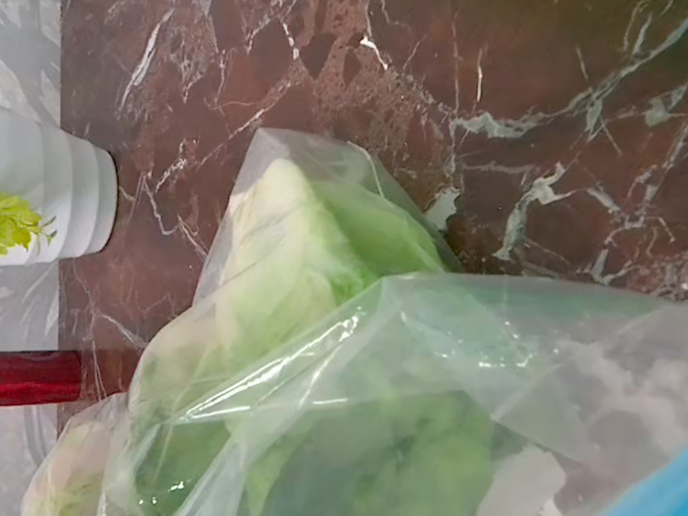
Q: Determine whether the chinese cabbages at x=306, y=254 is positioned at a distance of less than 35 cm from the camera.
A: Yes.
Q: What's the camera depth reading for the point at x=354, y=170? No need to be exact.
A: 30 cm.
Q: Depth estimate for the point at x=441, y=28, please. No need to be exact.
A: 30 cm.
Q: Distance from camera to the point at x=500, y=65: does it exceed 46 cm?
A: No.
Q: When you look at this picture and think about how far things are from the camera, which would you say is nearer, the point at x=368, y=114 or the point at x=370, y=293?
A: The point at x=370, y=293.
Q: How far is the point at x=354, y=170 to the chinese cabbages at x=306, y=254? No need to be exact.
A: 6 cm.
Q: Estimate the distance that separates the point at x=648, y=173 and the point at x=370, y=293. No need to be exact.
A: 10 cm.
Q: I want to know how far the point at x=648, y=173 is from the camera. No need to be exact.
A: 23 cm.
